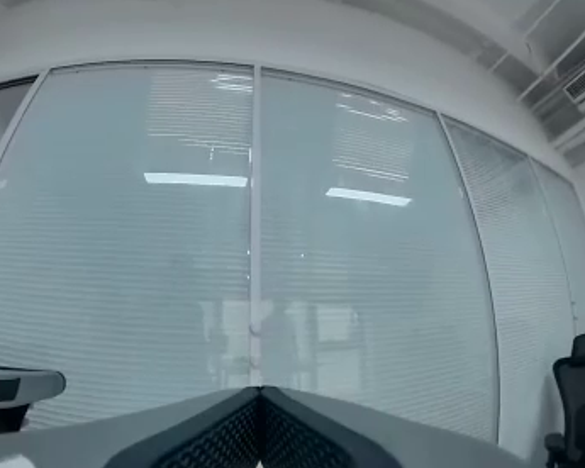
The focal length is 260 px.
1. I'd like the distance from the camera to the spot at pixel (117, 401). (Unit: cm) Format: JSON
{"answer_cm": 53.7}
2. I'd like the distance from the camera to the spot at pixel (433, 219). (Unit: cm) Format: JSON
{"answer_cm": 107.1}
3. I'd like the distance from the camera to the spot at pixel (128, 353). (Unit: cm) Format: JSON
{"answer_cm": 59.8}
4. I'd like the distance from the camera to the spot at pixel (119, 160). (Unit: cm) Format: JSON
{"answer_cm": 80.3}
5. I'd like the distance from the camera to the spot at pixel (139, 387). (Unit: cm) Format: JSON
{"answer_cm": 57.2}
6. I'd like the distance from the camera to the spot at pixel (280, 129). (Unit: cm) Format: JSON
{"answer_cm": 103.5}
